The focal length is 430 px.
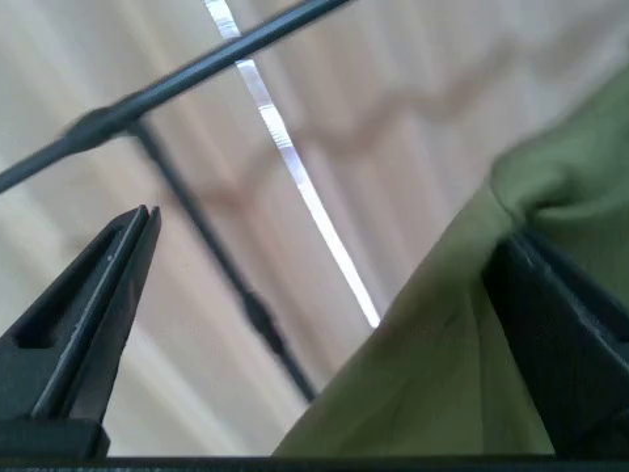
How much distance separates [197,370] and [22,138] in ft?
1.60

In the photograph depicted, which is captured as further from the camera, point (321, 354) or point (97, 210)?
point (321, 354)

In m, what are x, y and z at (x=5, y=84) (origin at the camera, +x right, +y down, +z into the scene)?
(-0.385, -0.190, 0.502)

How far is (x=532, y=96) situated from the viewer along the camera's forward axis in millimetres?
693

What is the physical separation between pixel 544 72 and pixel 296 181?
0.41 m

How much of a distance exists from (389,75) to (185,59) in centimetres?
28.0

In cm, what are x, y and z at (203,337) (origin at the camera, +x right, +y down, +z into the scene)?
(-19.9, 18.2, 75.5)

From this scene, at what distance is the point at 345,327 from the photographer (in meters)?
0.81

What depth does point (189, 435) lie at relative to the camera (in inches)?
34.07

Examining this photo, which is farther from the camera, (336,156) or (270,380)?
(270,380)

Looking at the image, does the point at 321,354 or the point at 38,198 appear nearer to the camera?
the point at 38,198

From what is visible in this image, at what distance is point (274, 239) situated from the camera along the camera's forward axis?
686mm

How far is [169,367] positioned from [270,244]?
0.31 m

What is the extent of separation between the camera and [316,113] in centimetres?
61.3

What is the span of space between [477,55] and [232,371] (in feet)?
2.22

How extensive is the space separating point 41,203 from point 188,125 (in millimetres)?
241

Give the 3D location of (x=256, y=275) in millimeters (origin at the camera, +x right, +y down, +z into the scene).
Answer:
(-98, 66, 713)

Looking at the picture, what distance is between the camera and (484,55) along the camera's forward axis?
0.63 meters

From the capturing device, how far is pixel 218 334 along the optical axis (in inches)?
29.78

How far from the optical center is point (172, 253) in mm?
655

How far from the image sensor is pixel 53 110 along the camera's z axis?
0.53m
